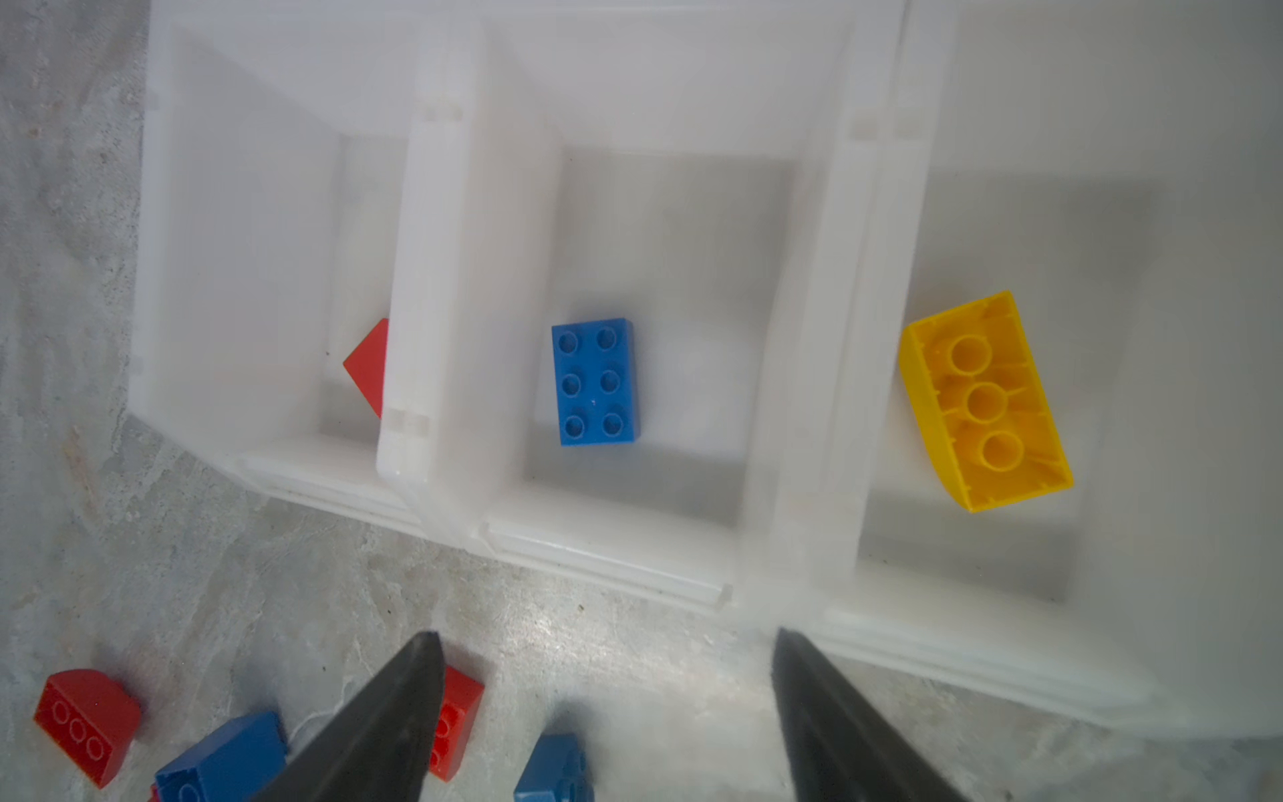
**Question:** To separate the yellow curved plastic brick near 969,371 from the blue lego near 590,346 by inserting the gripper between them, on which side of the yellow curved plastic brick near 969,371 does it enter in the image, left or right?
**Answer:** left

**Question:** Would a block dropped immediately to the image-left of the yellow curved plastic brick near 969,371 crowd the space between the yellow curved plastic brick near 969,371 and the blue lego near 590,346?
**Answer:** yes

